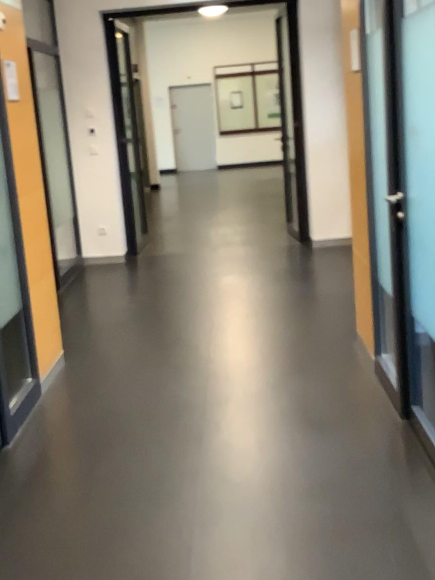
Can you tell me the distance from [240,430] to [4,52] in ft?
7.28

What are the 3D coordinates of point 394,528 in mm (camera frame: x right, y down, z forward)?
(596, 804, 2784)

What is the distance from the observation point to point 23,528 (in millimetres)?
2968

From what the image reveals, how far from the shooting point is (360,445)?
3433 mm

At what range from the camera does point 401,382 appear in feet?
12.6

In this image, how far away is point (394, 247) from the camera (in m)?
3.64

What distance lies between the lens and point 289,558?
266cm

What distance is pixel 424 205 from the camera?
9.74 feet

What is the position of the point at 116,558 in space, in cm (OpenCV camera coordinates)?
(-34, 89, 272)

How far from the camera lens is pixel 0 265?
3997 mm

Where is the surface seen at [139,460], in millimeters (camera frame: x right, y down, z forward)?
(-332, 723, 3454)

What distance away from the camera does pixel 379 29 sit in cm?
335

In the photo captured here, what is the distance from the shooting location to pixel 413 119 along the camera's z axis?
3.28 meters
